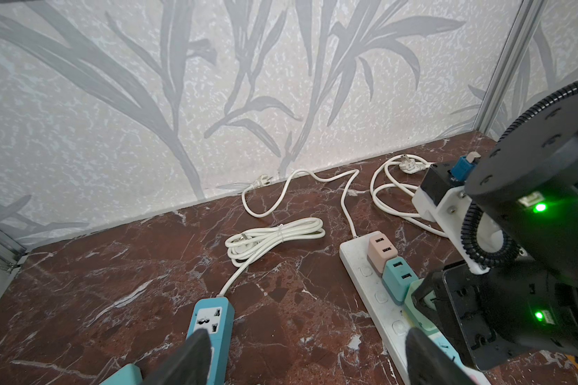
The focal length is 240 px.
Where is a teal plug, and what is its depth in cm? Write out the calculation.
Position in the image: (398, 274)
Edges: (386, 288), (412, 269)
Size in the image = sqrt((412 - 386)^2 + (288 - 269)^2) = 32 px
Actual size: about 4.2 cm
Distance = focal length * actual size / size in the image = 240 * 4.2 / 32 = 31.5 cm
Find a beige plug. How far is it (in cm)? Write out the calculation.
Position in the image: (382, 250)
Edges: (369, 261), (391, 242)
Size in the image = sqrt((391 - 369)^2 + (261 - 242)^2) = 29 px
Actual size: about 4.1 cm
Distance = focal length * actual size / size in the image = 240 * 4.1 / 29 = 33.9 cm
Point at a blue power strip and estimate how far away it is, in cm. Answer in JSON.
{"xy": [212, 317], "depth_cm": 32.5}
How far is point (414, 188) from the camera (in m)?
0.497
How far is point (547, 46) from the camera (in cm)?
52.7
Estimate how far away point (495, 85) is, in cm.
62.7
